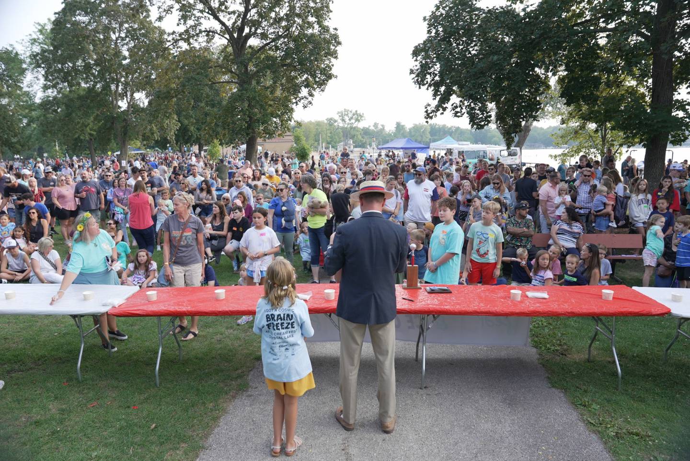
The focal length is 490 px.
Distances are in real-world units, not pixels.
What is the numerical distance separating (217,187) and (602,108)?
8747 mm

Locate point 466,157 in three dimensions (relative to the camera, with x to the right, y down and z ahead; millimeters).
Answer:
(8981, -5403, 36312)

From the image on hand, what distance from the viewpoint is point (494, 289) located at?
16.3ft

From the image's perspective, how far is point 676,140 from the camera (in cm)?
1081

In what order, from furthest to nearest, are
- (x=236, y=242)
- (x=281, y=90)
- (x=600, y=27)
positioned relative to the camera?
(x=281, y=90) → (x=600, y=27) → (x=236, y=242)

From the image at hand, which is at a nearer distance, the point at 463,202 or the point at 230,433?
the point at 230,433

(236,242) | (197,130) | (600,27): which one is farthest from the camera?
(197,130)

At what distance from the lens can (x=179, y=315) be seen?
4.32 meters

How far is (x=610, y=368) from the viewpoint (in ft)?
16.2

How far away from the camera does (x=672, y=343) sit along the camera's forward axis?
482 cm

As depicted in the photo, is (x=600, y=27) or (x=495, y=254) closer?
(x=495, y=254)

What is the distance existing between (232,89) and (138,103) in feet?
50.1

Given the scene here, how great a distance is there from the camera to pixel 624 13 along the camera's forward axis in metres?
9.89

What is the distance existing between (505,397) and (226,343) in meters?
3.10

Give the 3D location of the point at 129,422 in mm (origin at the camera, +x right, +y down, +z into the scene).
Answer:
(-1770, 1577, 4035)

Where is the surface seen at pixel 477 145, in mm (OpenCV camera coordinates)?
(11021, -7100, 41000)

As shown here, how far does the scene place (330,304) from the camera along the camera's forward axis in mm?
4379

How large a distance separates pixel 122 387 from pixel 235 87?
54.7 ft

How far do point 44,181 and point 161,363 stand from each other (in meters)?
9.54

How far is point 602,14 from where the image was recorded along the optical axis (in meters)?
10.4

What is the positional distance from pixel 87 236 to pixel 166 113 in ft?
51.1

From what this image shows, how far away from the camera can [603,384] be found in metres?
4.60

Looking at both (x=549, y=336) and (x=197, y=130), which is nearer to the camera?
(x=549, y=336)
